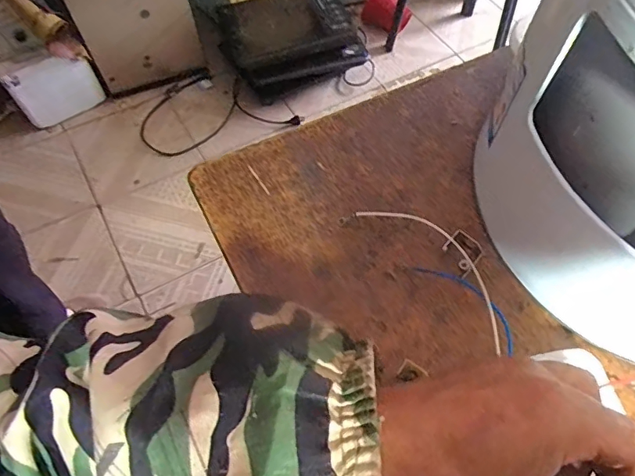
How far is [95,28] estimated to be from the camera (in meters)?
1.015

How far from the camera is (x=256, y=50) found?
125.4cm

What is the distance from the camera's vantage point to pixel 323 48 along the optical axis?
130.4cm

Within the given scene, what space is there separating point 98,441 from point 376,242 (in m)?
0.196

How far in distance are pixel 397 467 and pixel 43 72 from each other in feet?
3.895

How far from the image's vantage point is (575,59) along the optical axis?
0.222m

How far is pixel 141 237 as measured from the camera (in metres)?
1.209

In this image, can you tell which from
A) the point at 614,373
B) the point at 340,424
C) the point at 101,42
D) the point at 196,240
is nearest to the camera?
the point at 340,424

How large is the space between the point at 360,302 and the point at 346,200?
0.248 feet

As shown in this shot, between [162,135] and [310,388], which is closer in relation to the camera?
[310,388]

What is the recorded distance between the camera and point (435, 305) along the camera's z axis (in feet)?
1.022

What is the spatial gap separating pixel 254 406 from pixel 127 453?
0.202 ft

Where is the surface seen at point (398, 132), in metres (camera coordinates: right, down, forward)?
(0.062, -0.081, 0.369)

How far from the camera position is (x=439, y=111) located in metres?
0.377

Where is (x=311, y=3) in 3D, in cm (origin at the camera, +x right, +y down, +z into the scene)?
(-1.5, -61.9, 127.6)

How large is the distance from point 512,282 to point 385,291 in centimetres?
8.5

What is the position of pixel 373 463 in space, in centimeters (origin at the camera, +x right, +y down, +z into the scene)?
(2.3, 9.3, 20.1)

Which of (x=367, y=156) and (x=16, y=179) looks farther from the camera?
(x=16, y=179)

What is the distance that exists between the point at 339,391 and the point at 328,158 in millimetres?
188

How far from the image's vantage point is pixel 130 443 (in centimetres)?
21.7

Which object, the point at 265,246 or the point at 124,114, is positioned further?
the point at 124,114

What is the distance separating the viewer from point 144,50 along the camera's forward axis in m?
1.165

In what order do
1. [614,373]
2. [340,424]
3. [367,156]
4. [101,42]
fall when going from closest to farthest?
1. [340,424]
2. [614,373]
3. [367,156]
4. [101,42]
